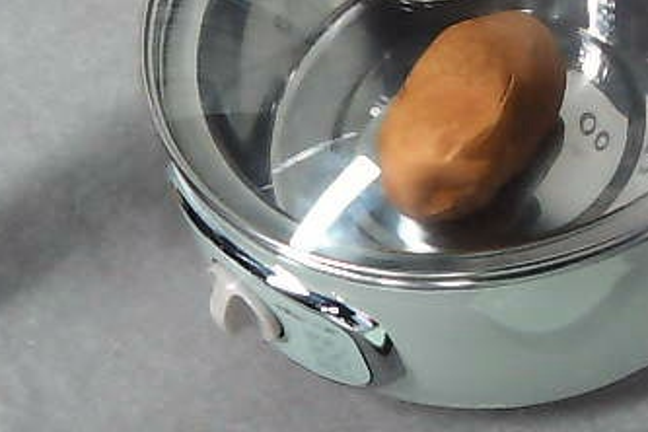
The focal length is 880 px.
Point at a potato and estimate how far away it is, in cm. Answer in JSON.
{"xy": [475, 109], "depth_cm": 32.9}
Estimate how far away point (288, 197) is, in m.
0.405
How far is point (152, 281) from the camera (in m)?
0.464
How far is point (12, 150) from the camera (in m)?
0.527
